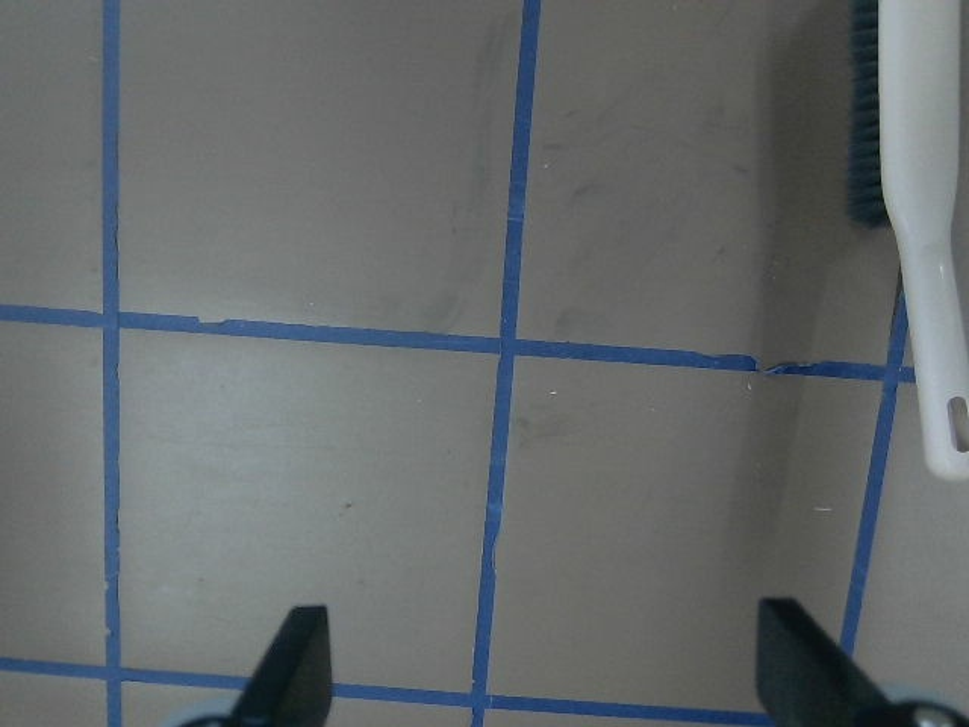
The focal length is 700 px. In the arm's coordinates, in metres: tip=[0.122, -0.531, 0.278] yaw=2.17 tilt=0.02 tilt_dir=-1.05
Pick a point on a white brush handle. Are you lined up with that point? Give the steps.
White brush handle: at (916, 29)
Going straight down, the gripper lands at: (516, 415)
Error right in the picture ≈ 0.202 m
Error up in the picture ≈ 0.206 m
Picture right, in the arm's axes = (cos(yaw), sin(yaw)) = (cos(2.17), sin(2.17)) = (-0.564, 0.826)
Picture up, in the arm's axes = (-sin(yaw), cos(yaw)) = (-0.826, -0.564)
Move = error right × picture right + error up × picture up = 0.202 × (-0.564, 0.826) + 0.206 × (-0.826, -0.564) = (-0.284, 0.051) m
New position = tip + move = (0.122, -0.531) + (-0.284, 0.051) = (-0.162, -0.480) m
Length of the move = √((-0.284)² + 0.051²) = 0.289 m
Lined up (within 0.02 m)? 0.289 ≥ 0.02, so no
